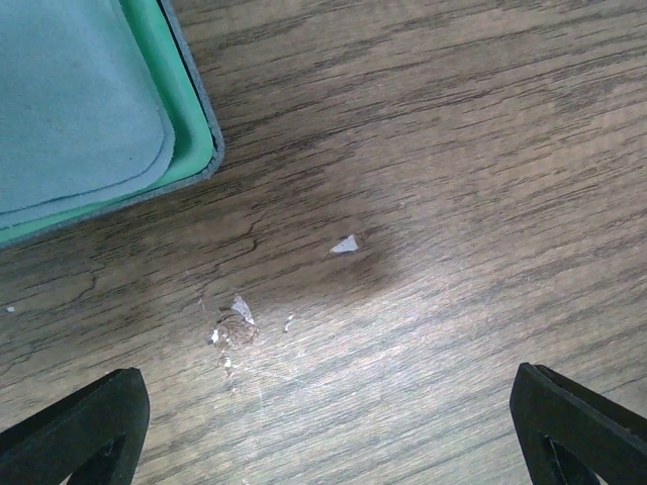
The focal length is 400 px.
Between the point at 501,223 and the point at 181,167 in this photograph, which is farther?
the point at 501,223

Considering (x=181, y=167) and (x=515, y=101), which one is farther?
(x=515, y=101)

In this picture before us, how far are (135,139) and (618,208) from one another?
0.156 meters

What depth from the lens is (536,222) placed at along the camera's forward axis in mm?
133

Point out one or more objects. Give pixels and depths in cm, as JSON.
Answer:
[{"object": "light blue cloth", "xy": [70, 102], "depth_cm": 9.5}, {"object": "scuff", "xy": [235, 322], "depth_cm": 11.9}, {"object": "grey-blue case", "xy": [192, 111], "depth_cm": 8.9}]

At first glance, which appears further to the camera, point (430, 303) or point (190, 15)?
point (430, 303)

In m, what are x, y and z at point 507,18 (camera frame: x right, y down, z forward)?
(0.053, -0.067, 0.116)

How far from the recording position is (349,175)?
11.6 centimetres

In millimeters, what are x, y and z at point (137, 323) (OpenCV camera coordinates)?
(-54, 22, 113)

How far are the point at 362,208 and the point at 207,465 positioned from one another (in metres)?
0.097

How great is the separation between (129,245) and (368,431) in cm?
9.9

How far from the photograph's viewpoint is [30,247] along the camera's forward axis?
103 mm

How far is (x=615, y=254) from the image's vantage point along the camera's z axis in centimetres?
14.3

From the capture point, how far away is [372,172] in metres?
0.117

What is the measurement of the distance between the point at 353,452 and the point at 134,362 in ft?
0.261

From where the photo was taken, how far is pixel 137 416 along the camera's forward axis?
0.300ft

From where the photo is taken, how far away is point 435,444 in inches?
5.72

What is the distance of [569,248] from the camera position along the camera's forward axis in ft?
0.454
